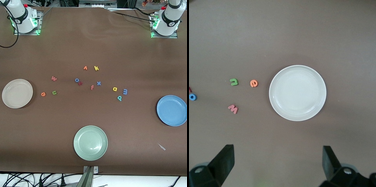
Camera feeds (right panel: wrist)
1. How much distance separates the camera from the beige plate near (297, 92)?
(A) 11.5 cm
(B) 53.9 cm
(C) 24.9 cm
B
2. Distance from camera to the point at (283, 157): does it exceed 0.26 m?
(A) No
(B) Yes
B
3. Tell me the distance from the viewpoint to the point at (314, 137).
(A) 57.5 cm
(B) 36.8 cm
A
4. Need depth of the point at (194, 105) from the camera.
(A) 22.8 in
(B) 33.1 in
A
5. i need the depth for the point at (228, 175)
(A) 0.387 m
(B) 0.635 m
B
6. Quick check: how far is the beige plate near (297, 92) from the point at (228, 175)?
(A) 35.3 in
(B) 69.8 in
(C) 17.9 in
C
